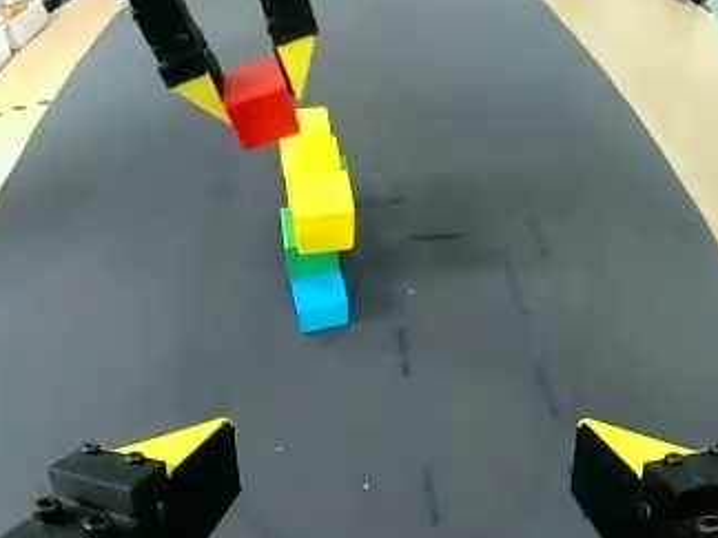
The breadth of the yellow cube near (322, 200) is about 1 in.
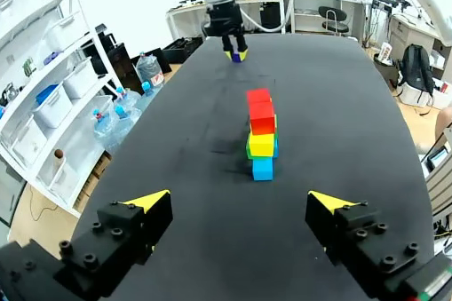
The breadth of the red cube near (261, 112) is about 1 in.
